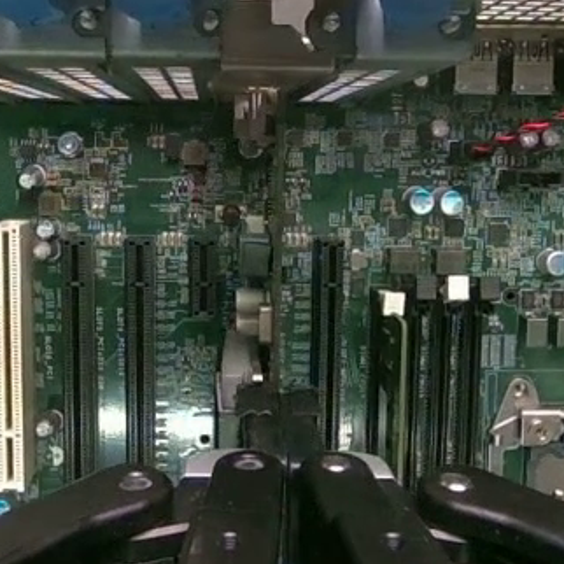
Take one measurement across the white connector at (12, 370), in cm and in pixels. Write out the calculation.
Real size ≈ 8.6 cm
Edges: (10, 219), (15, 491)
Apparent size = √((15 − 10)² + (491 − 219)²) = 272 px
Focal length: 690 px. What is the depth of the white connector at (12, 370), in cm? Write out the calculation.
Distance from the camera = focal length × real size / apparent size = 690 × 8.6 / 272 = 21.8 cm
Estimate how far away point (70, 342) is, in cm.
22.6
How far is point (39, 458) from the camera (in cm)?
22.7
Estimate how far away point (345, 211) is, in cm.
22.8
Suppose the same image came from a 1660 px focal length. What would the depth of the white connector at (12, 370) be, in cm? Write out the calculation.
Distance from the camera = focal length × real size / apparent size = 1660 × 8.6 / 272 = 52.5 cm
